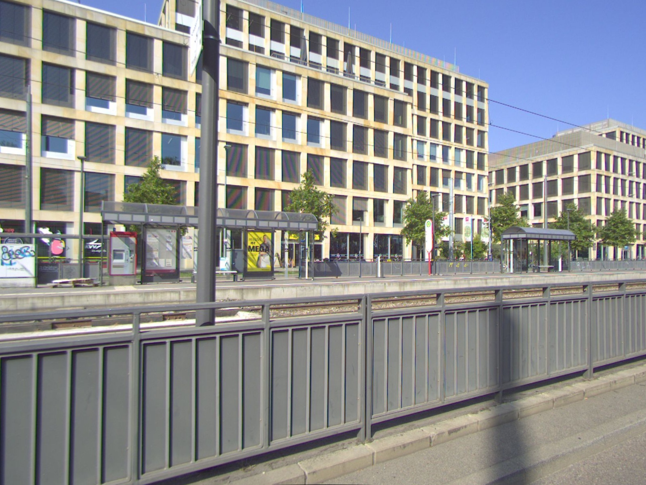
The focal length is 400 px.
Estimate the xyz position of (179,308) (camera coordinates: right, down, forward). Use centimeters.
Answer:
(-364, 161, 1008)

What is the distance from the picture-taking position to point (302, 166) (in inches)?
1555

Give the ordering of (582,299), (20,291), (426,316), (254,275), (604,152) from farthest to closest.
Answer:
1. (604,152)
2. (254,275)
3. (20,291)
4. (582,299)
5. (426,316)

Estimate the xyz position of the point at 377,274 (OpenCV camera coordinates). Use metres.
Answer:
(2.59, 1.47, 18.90)

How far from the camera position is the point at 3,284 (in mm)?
13477

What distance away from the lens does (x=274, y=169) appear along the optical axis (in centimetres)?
3803

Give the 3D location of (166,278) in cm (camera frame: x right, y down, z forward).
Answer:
(-632, 138, 1614)

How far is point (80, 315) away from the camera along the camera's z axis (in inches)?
401

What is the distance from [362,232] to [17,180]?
3010cm

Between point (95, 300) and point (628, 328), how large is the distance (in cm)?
1193

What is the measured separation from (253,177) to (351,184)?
36.1 ft

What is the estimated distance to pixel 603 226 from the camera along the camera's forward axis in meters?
57.2

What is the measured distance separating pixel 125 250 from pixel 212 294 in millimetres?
4610

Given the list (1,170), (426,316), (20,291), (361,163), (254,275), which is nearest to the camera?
(426,316)

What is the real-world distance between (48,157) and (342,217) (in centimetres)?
2571

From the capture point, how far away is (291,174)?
3927 centimetres

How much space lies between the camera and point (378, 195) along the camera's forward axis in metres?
44.7

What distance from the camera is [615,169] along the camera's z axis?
232 ft

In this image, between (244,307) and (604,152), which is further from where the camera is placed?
(604,152)

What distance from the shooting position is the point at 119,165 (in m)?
31.5

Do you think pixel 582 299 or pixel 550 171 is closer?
pixel 582 299

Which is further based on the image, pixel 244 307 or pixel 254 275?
pixel 254 275

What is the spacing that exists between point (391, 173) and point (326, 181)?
8921 mm
